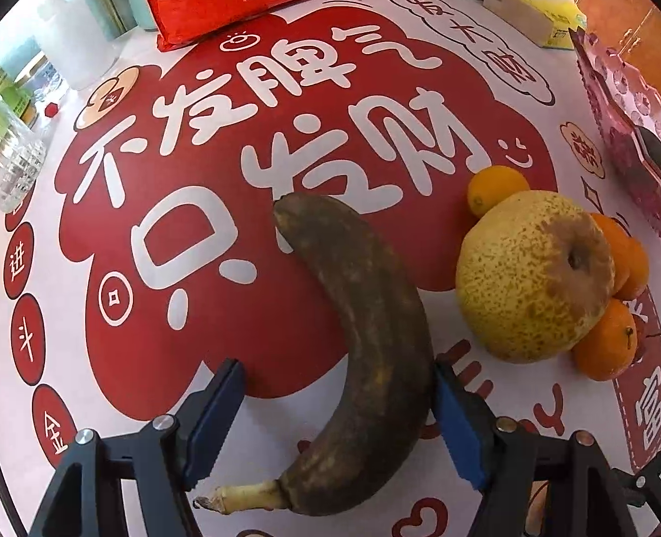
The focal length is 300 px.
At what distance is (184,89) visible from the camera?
0.167 metres

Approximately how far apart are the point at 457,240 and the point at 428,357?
0.066 metres

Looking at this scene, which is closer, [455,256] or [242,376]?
[242,376]

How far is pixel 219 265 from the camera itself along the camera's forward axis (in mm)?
132

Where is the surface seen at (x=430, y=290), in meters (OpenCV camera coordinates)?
(0.046, 0.010, 0.130)

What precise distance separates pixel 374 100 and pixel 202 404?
0.182 metres

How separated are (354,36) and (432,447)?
10.96 inches

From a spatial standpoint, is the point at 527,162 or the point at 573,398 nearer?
the point at 573,398

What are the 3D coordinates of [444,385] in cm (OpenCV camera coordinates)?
(4.0, 4.0, 9.2)

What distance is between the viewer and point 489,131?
159 millimetres

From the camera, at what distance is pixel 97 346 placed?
11.9cm

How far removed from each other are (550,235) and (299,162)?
12.0 cm

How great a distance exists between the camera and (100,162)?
0.151m

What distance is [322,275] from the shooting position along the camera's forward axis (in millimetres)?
110

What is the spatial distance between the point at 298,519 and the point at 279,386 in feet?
0.221

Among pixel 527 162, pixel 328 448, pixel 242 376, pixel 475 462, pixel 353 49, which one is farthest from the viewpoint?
pixel 353 49

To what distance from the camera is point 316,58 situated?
0.174 meters

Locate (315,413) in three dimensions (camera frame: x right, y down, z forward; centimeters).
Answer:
(-0.6, 6.1, 11.5)

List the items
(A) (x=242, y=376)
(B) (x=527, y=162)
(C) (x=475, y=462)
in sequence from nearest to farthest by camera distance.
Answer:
(C) (x=475, y=462)
(A) (x=242, y=376)
(B) (x=527, y=162)

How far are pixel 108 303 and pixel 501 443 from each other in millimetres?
180

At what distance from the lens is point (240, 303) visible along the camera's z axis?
0.127 meters

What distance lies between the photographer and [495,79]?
17.8 cm

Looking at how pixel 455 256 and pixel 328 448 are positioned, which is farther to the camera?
pixel 455 256
